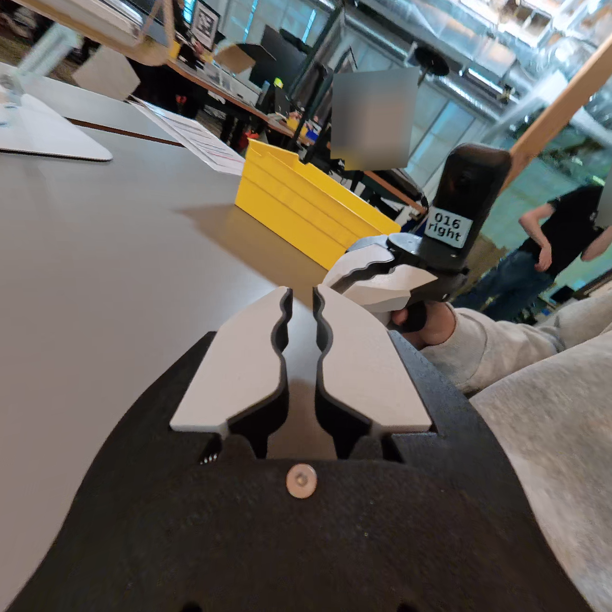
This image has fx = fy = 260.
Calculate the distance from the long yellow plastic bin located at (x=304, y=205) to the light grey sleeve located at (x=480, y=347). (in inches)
Somewhere around 11.9 inches.
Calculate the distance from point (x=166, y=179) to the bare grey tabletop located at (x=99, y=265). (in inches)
Somewhere around 9.4 inches.
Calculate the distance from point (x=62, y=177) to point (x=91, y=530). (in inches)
Somewhere around 13.6 inches.
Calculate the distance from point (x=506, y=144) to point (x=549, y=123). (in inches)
Somewhere around 125.1 inches.
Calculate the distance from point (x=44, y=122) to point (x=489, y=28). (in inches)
Somewhere around 199.7 inches.
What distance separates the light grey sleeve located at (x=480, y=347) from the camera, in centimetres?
That's 28.6 centimetres.
